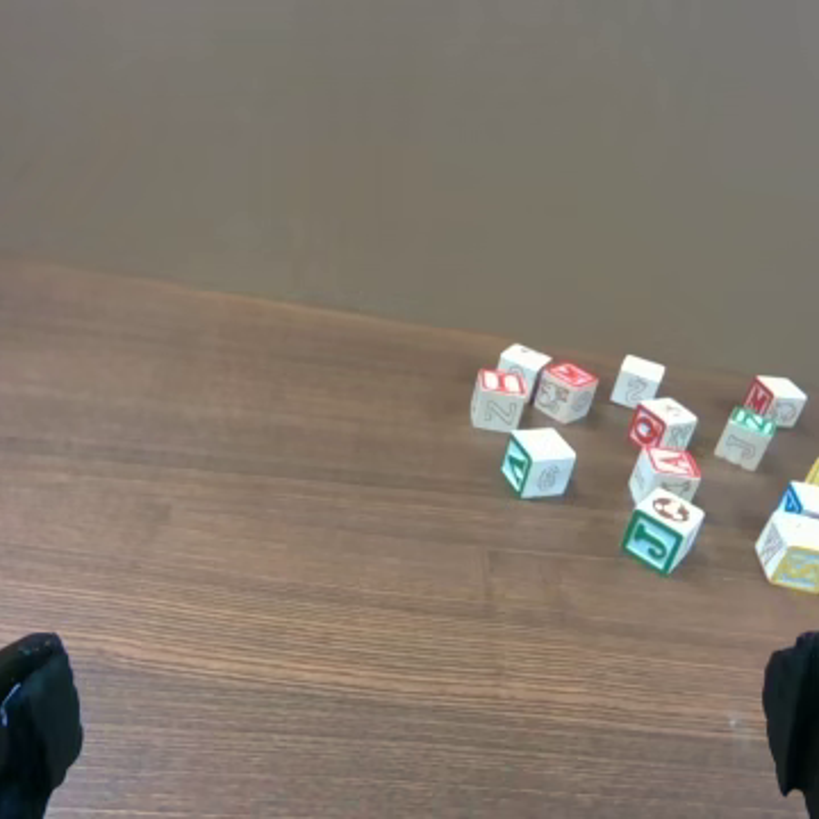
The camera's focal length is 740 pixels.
Would a 1 inch slot accommodate the ball cube at pixel (540, 456) widthwise?
no

Please determine how far apart the red-lettered cube at pixel (565, 385) and the ball cube at pixel (540, 456) are. Give it in inches. Just the number.
4

What distance is the red-lettered cube at pixel (565, 385) from the camera at, in inches? Just the number.
20

